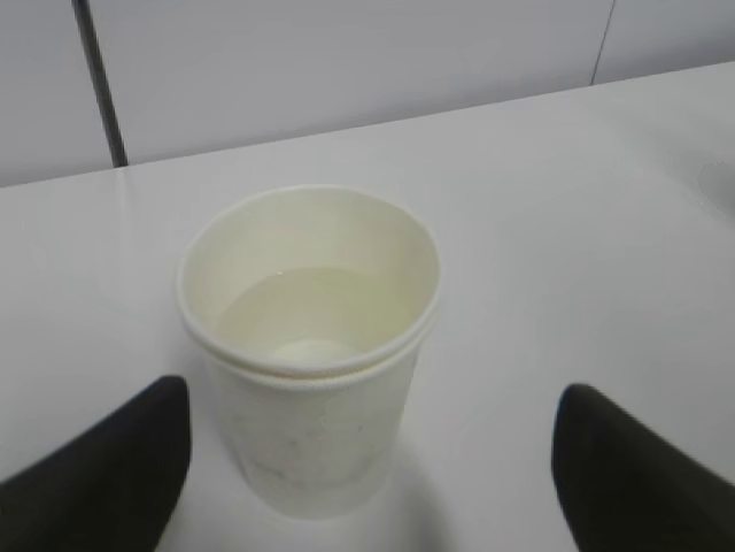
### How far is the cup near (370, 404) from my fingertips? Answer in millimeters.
Approximately 18 millimeters.

